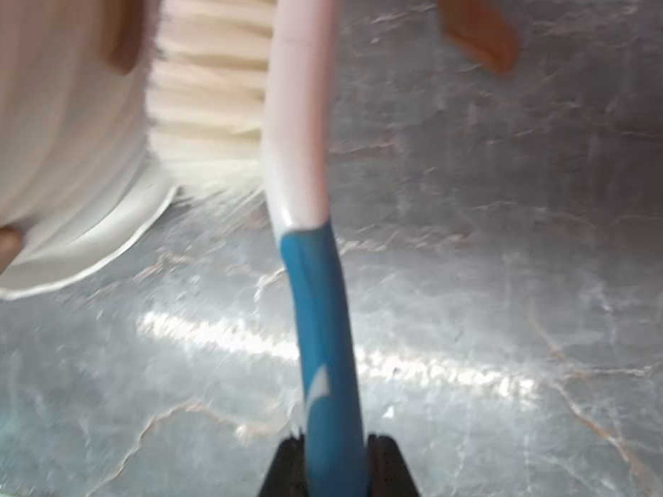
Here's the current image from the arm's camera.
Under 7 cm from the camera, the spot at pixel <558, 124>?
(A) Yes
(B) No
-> (B) No
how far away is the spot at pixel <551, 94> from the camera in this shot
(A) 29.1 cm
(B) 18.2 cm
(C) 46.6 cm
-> (B) 18.2 cm
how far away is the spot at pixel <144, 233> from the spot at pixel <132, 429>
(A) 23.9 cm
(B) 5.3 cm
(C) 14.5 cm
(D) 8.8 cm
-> (D) 8.8 cm
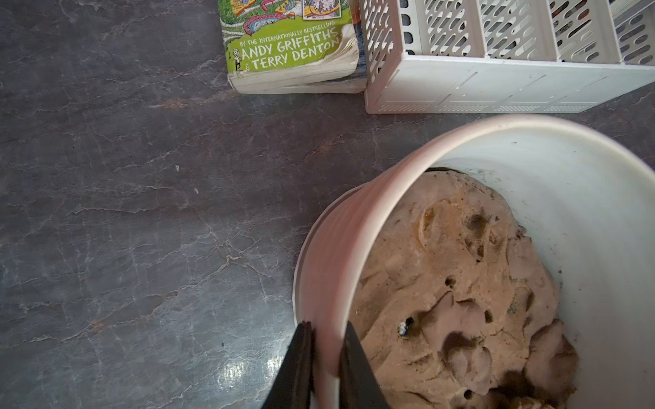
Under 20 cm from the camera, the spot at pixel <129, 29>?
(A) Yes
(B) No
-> (B) No
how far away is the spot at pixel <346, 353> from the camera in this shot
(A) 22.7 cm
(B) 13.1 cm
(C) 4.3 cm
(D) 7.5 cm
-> (D) 7.5 cm
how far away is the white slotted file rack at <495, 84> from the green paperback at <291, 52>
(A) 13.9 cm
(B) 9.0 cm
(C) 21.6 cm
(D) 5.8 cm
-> (C) 21.6 cm
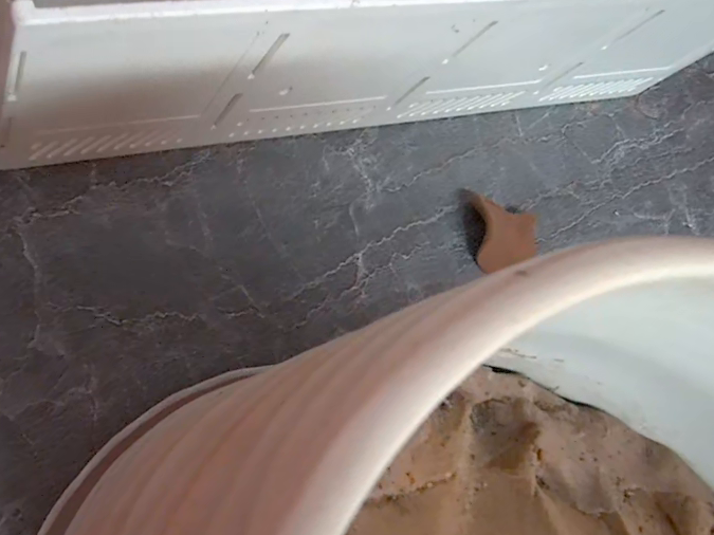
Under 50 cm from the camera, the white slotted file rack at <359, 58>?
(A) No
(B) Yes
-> (B) Yes
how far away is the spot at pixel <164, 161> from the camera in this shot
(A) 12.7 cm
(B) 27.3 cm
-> (B) 27.3 cm
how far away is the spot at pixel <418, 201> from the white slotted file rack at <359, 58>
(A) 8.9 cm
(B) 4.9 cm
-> (A) 8.9 cm
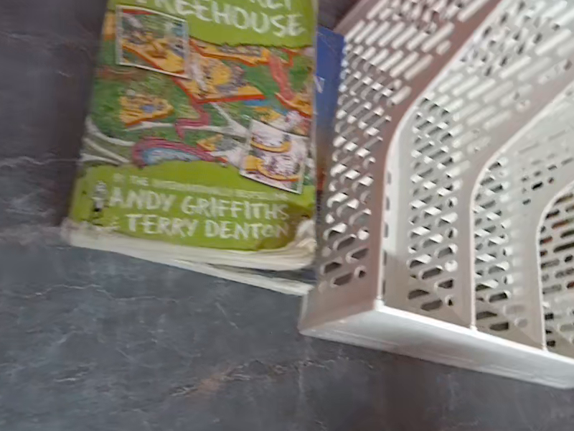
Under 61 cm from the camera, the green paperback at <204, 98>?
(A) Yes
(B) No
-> (A) Yes
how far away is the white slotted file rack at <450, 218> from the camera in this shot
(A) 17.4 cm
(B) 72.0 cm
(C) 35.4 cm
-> (C) 35.4 cm
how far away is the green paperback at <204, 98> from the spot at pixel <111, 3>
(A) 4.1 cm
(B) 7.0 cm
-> (B) 7.0 cm
